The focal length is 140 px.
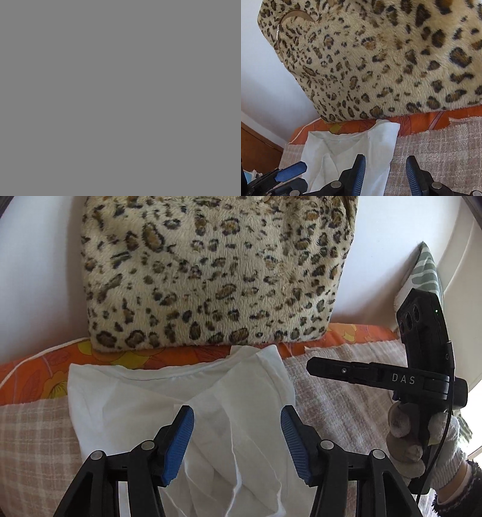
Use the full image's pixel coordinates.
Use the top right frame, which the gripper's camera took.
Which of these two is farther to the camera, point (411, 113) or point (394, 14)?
point (411, 113)

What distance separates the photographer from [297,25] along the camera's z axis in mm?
209

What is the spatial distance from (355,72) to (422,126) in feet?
0.393

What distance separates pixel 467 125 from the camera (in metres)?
0.117

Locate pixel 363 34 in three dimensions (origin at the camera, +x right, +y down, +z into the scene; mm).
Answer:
(0, -81, 169)

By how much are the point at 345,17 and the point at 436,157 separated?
0.200 meters

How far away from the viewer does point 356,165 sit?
0.096 metres

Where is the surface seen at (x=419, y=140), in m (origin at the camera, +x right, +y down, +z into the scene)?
(0.068, 0.049, 0.152)

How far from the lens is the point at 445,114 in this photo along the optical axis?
0.491 feet

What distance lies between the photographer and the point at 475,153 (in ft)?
0.313

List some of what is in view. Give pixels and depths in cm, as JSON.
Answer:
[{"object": "garment", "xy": [345, 157], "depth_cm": 22.0}]

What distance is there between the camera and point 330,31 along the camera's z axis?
0.189 meters

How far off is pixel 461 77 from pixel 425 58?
43 millimetres

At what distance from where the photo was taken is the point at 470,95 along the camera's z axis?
0.120m

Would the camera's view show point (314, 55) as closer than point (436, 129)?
No

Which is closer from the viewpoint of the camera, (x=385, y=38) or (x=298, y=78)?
(x=385, y=38)

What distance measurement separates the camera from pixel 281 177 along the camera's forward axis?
0.177 metres

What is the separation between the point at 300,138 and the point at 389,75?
41.0cm
